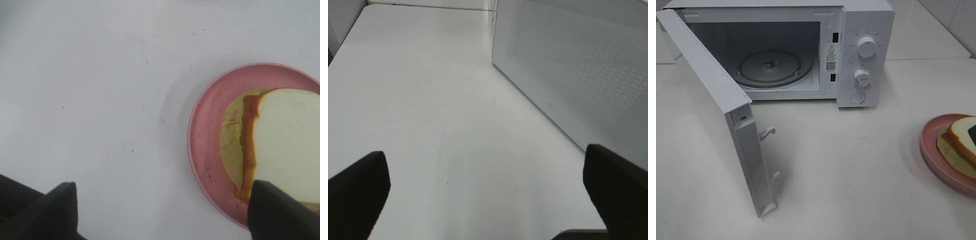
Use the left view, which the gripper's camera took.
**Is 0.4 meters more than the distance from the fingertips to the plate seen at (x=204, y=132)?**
Yes.

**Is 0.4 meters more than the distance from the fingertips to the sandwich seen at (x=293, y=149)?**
Yes.

